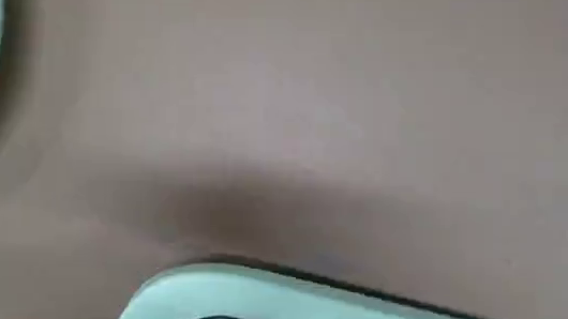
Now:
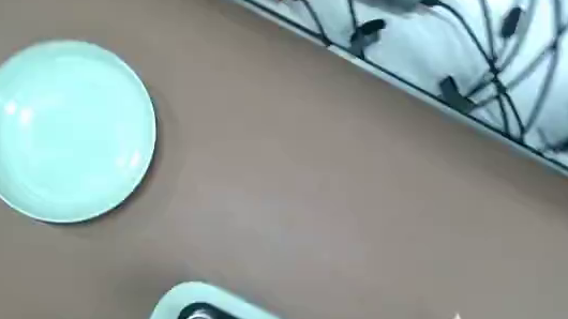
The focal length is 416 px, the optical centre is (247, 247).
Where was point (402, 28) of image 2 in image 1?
out of view
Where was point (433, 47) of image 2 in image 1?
out of view
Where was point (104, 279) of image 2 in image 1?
[8, 291]
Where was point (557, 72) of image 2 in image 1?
out of view
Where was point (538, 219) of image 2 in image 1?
out of view
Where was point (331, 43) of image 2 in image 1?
out of view
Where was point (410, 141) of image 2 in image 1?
out of view
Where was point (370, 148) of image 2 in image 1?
out of view
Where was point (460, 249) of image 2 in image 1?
out of view
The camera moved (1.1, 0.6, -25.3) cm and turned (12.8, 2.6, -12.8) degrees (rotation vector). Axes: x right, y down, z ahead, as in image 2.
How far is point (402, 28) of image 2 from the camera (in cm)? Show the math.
Match in image 1: out of view, so can't triangulate
Depth ≈ 46.1 cm
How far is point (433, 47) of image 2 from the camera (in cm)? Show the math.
Match in image 1: out of view, so can't triangulate
Depth ≈ 46.2 cm
